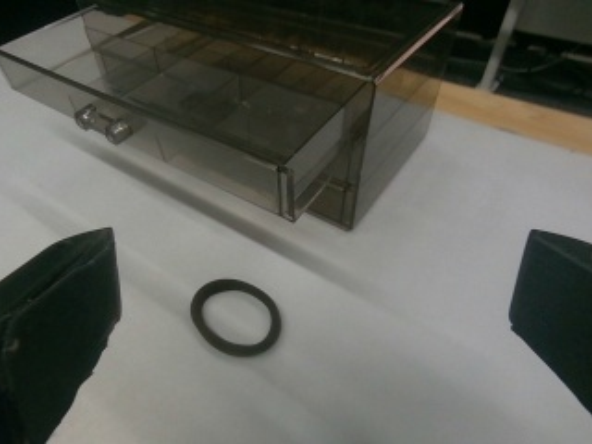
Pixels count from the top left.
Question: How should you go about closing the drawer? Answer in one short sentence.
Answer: Push its front gently and evenly straight back into the case.

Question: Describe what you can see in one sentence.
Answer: A dark ring lies on a white surface between two dark gripper fingers, in front of a smoky transparent box with its drawer pulled open.

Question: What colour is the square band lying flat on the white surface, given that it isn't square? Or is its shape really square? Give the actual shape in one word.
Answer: Round

Question: Which is the more distant of pixel (134, 176) and pixel (224, 41)? Reply in plain English.
Answer: Checking pixel (134, 176) against pixel (224, 41), the farther from the camera turns out to be pixel (134, 176).

Question: What depth would a depth sensor at the camera report for the box located at (271, 87)? Reply in plain English.
Answer: From where the picture was taken, the box located at (271, 87) is about 0.226 m away.

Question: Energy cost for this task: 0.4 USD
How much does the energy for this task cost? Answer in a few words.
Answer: 0.4 USD

